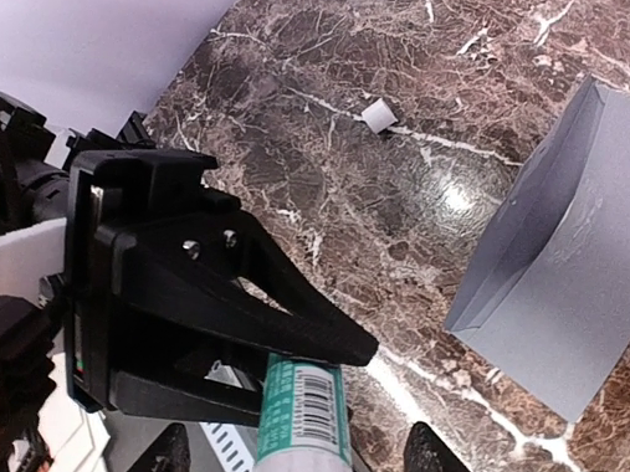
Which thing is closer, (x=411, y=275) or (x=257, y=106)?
(x=411, y=275)

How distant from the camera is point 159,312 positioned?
0.12 meters

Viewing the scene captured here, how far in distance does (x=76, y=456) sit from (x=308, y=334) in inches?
21.98

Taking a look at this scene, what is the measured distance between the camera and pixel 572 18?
28.9 cm

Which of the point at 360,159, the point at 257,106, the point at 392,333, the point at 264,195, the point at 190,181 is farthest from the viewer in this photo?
the point at 257,106

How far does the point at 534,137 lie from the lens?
0.29m

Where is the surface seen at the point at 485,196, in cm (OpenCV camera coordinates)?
(12.7, -2.9, 30.0)

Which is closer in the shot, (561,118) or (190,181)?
(190,181)

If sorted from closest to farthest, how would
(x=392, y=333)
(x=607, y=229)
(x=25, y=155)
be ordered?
(x=25, y=155), (x=607, y=229), (x=392, y=333)

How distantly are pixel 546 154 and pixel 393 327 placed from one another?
0.17m

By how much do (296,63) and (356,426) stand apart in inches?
15.12

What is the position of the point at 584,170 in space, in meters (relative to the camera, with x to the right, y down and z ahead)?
(0.189, -0.044, 0.256)

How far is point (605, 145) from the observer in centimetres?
25.0

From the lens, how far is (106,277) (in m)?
0.12

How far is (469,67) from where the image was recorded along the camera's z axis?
0.34m

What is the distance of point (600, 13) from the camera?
0.897ft

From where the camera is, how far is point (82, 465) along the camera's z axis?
463 millimetres

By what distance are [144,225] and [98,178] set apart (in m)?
0.02

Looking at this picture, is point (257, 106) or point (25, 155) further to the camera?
point (257, 106)

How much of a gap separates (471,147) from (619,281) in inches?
6.01

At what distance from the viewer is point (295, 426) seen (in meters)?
0.09

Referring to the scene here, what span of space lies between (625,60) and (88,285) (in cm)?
37.7

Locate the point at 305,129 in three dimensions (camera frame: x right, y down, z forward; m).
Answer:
(-0.010, -0.108, 0.425)
